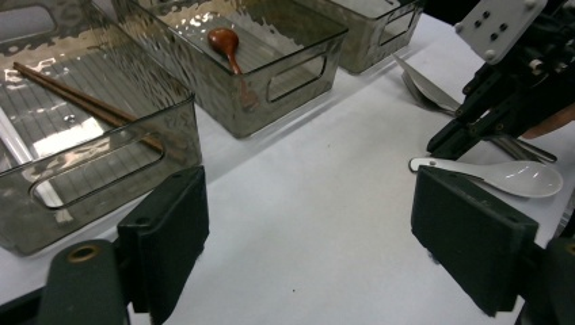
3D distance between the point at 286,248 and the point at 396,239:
9 cm.
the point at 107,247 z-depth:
6 cm.
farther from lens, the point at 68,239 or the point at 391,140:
The point at 391,140.
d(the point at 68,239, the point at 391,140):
31 cm.
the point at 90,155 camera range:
19 cm.
